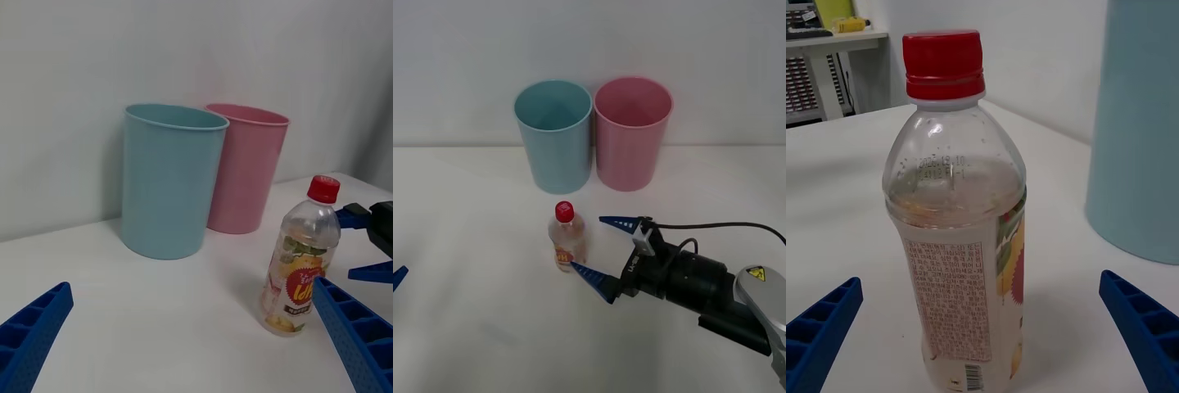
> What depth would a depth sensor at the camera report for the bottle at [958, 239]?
Roughly 0.132 metres
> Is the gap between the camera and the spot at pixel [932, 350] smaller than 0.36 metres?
Yes
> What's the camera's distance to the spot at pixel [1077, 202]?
Roughly 0.390 metres
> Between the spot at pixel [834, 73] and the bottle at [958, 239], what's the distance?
Roughly 3.230 metres
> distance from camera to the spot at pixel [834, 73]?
Roughly 2.856 metres
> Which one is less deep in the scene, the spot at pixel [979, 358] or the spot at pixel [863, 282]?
The spot at pixel [979, 358]
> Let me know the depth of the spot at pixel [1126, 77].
Roughly 0.247 metres
